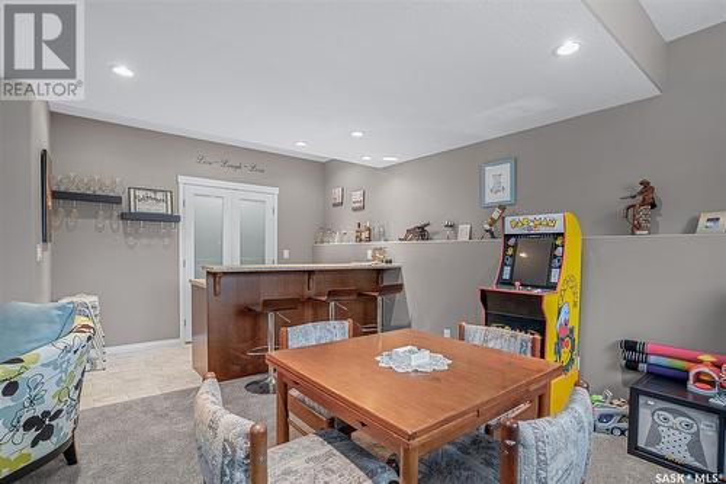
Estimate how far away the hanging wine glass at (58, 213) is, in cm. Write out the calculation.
Opposite edges: (59, 200), (57, 227)
True size: about 32.1 cm
Size in the image = sqrt((59 - 57)^2 + (227 - 200)^2) = 27 px
Focal length: about 360 px
Distance from the camera = focal length * true size / size in the image = 360 * 32.1 / 27 = 428.0 cm
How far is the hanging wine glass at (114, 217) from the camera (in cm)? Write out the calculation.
Opposite edges: (114, 204), (114, 232)
True size: about 35.6 cm
Size in the image = 232 - 204 = 28 px
Distance from the camera = focal length * true size / size in the image = 360 * 35.6 / 28 = 457.7 cm
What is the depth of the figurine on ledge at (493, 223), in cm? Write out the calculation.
Opposite edges: (501, 204), (488, 237)
True size: about 38.2 cm
Size in the image = sqrt((501 - 488)^2 + (237 - 204)^2) = 35 px
Distance from the camera = focal length * true size / size in the image = 360 * 38.2 / 35 = 392.9 cm
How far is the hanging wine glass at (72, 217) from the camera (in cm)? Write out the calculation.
Opposite edges: (70, 200), (71, 230)
True size: about 36.4 cm
Size in the image = sqrt((71 - 70)^2 + (230 - 200)^2) = 30 px
Distance from the camera = focal length * true size / size in the image = 360 * 36.4 / 30 = 436.8 cm
